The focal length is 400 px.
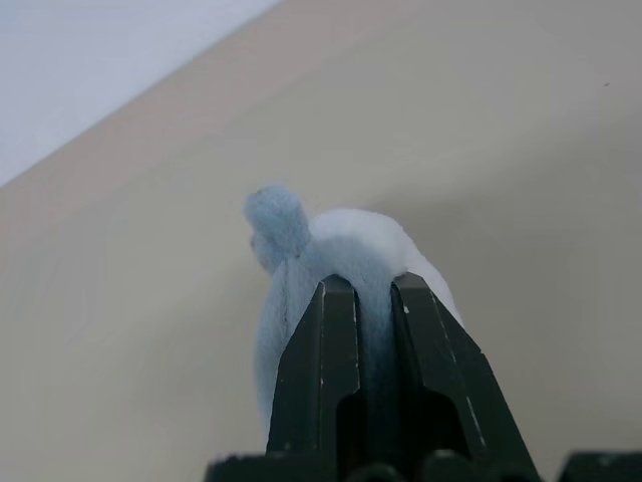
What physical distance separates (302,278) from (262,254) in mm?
13

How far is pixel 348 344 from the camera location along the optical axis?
6.7 centimetres

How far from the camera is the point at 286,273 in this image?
0.10 m

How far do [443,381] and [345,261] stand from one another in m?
0.04

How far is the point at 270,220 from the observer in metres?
0.10

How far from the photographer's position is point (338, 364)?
6.4cm

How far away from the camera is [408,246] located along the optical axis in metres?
0.10

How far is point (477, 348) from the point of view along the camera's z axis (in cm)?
6.8

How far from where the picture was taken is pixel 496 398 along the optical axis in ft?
0.20

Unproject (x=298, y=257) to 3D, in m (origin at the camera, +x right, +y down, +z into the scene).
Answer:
(-0.004, 0.004, 0.097)

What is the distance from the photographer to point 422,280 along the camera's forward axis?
8.6cm

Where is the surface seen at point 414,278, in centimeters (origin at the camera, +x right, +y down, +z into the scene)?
(2.2, 0.8, 8.6)

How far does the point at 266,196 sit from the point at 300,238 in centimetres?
1.3

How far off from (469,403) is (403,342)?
0.01 meters

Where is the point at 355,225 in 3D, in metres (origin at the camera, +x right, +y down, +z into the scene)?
(0.010, -0.004, 0.096)

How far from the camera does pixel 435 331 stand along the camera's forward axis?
0.07 metres

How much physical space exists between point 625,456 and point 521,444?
1.3 centimetres
